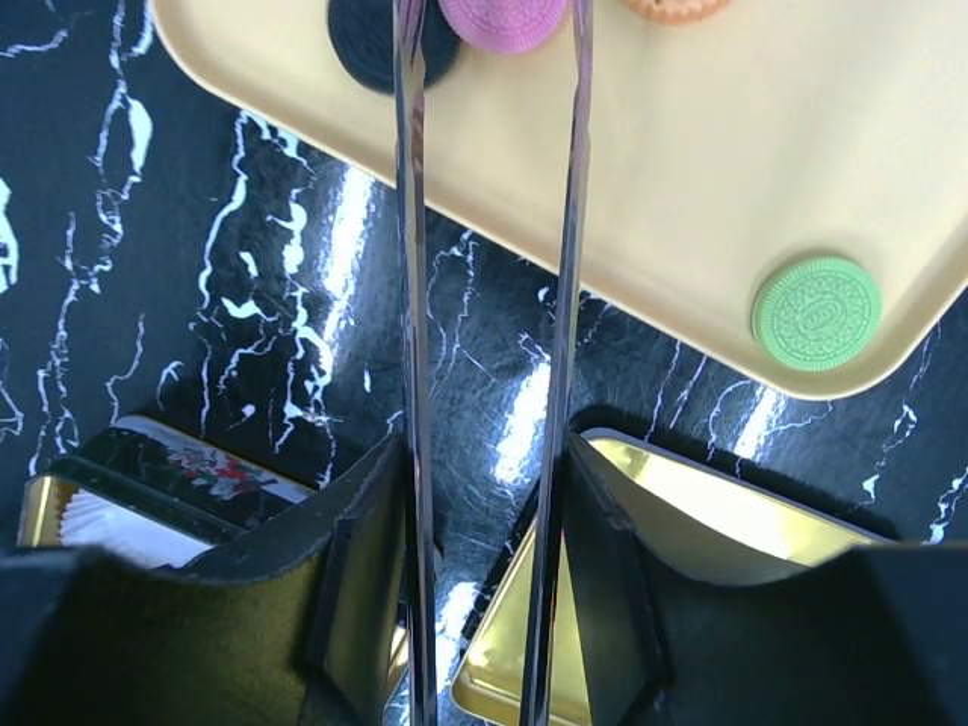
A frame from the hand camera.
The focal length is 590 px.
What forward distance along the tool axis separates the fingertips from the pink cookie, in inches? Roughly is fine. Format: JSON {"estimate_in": 5}
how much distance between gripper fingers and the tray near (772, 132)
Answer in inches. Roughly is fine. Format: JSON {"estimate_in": 6}
